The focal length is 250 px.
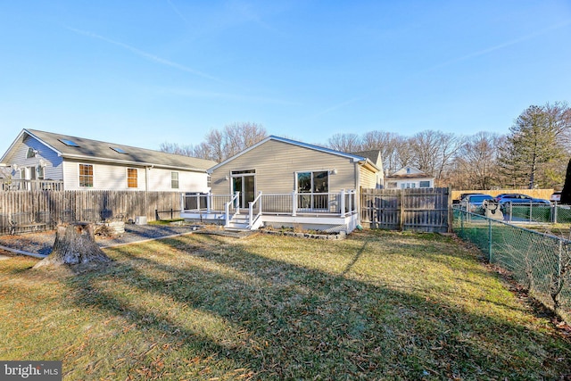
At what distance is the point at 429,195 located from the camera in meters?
10.4

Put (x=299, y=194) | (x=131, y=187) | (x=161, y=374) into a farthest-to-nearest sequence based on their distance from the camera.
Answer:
(x=131, y=187), (x=299, y=194), (x=161, y=374)

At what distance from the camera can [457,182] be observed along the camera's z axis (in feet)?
119

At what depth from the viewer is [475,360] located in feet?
7.72

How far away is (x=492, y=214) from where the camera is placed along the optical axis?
43.9ft

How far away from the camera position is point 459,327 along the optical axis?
2955 mm

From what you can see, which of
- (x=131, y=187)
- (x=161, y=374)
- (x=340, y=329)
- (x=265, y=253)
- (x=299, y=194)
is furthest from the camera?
(x=131, y=187)

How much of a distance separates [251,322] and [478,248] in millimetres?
7358

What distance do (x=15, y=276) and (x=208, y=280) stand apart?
3.99m

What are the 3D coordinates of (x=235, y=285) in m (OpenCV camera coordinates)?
(-0.87, 1.67, 4.38)

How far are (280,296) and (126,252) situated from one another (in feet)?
17.2

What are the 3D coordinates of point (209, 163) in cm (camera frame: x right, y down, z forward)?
(-733, -257, 2381)

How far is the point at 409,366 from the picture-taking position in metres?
2.29

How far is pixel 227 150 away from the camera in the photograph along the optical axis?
37.9 metres

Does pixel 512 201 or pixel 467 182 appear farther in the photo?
pixel 467 182

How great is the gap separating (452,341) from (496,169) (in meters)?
37.3

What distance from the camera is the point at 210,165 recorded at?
23.5 m

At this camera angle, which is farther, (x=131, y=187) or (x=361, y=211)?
(x=131, y=187)

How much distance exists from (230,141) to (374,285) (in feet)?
118

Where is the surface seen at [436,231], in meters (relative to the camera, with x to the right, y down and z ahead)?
(6.25, 1.70, 10.24)

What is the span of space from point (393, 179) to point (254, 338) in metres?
26.2

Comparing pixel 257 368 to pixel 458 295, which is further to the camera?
pixel 458 295

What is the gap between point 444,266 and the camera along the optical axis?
18.0ft
